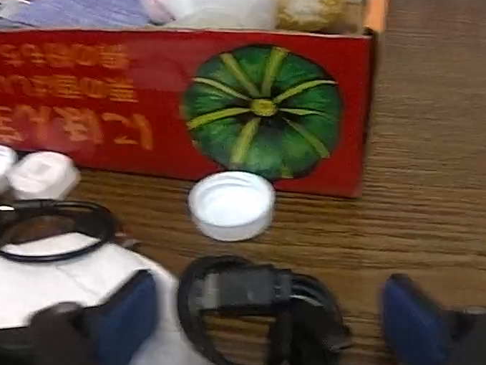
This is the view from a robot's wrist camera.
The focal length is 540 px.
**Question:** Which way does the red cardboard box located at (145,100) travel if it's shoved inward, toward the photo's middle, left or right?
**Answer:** right

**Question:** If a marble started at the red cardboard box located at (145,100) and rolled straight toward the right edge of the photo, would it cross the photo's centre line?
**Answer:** yes

